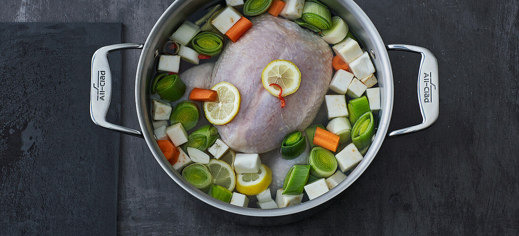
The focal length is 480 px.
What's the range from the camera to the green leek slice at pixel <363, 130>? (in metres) 0.569 metres
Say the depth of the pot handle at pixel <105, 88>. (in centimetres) 51.5 centimetres
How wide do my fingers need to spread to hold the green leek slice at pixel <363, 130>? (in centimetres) 2.5 centimetres
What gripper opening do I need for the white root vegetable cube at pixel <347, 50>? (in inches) 1.2 inches
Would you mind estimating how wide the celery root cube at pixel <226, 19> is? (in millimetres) 23 millimetres
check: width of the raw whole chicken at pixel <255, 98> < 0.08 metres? No
